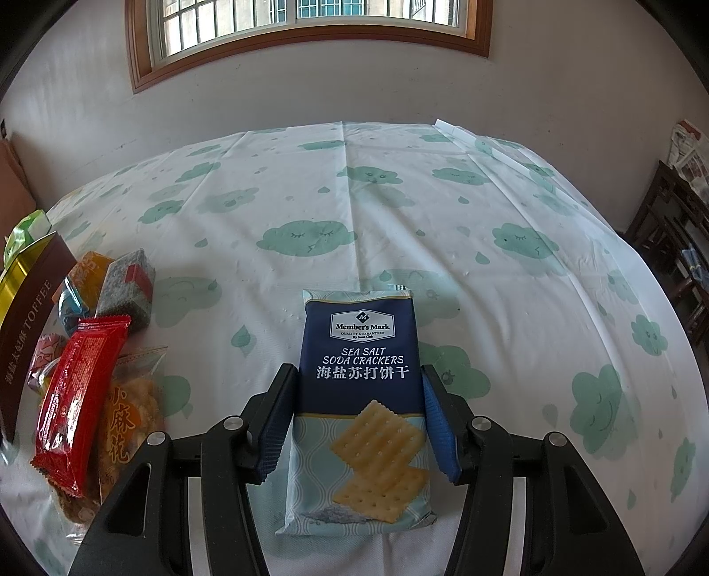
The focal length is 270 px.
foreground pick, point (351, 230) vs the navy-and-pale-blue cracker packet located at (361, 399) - the navy-and-pale-blue cracker packet located at (361, 399)
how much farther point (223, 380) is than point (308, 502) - 49 mm
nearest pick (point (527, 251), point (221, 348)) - point (221, 348)
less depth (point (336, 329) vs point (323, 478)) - point (323, 478)
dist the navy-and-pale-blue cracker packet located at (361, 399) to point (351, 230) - 135 mm
